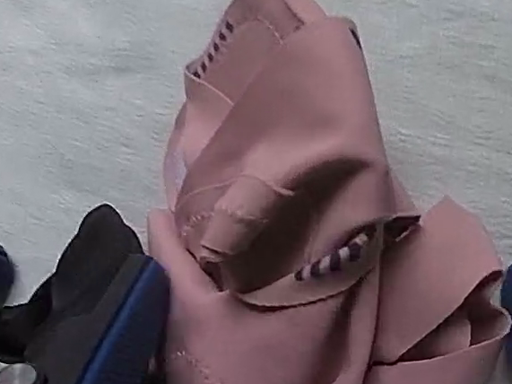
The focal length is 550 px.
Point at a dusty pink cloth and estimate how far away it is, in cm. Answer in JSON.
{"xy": [336, 326], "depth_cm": 8.5}
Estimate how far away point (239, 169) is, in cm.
8.9
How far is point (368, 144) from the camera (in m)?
0.08
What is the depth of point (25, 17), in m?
0.15
